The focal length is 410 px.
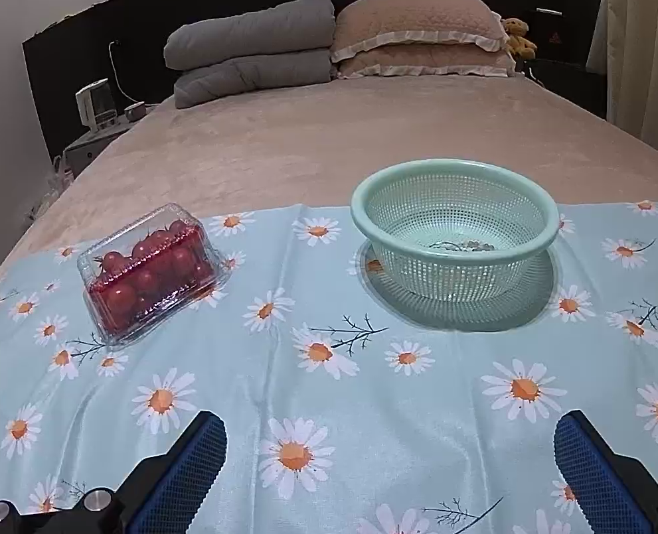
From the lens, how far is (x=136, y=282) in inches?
15.90

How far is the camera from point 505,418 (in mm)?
270

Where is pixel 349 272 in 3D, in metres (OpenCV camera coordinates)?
(0.022, 0.006, 0.435)

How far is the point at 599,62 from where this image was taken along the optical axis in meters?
1.500

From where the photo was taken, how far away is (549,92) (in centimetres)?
115.7

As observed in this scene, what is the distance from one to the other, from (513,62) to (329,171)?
3.791 ft

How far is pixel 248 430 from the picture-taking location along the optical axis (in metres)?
0.290

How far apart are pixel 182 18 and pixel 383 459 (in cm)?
199.3

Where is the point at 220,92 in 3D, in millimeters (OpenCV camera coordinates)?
(-412, -641, 1381)

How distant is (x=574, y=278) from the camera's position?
1.266 ft

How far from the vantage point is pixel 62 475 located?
0.266 meters

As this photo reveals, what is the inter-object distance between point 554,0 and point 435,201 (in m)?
1.848

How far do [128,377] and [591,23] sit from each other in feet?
7.671

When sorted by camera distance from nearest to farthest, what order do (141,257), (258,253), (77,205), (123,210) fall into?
1. (141,257)
2. (258,253)
3. (123,210)
4. (77,205)

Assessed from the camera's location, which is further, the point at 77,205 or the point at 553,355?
the point at 77,205

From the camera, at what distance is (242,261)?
1.570 feet

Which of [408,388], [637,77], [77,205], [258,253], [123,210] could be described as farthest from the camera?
[637,77]

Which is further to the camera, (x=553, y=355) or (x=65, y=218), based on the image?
(x=65, y=218)

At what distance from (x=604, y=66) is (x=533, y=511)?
206.9 cm

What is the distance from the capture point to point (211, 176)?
0.722 metres

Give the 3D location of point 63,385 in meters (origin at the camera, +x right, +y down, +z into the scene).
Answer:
(-0.281, 0.114, 0.348)

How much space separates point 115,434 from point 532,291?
16.65 inches

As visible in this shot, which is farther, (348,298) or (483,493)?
(348,298)
